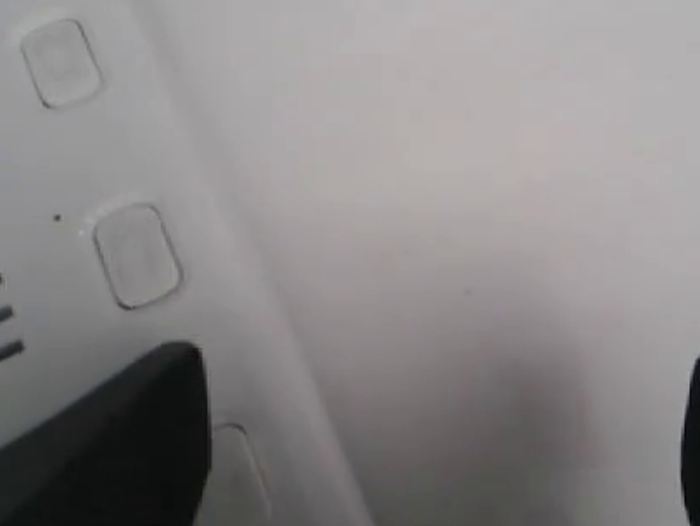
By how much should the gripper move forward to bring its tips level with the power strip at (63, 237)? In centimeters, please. Close to 3.9 cm.
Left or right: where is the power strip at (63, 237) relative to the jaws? It's left for the power strip at (63, 237).
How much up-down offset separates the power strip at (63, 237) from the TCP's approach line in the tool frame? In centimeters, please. 1.6 cm up in the tool frame.
